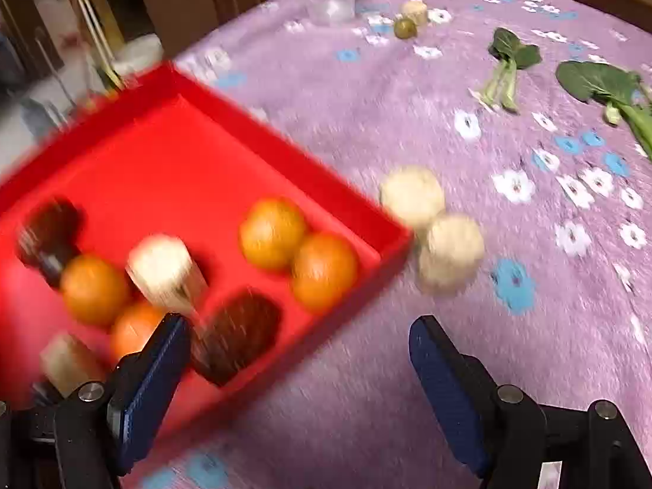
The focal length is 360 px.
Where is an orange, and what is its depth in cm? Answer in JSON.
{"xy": [325, 269], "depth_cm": 14.0}
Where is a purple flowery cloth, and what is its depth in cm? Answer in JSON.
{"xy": [604, 290], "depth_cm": 13.5}
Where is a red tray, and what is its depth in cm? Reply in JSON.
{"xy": [174, 159], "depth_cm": 23.5}
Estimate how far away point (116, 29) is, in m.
1.650
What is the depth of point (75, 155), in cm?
24.6
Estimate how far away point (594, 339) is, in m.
0.124
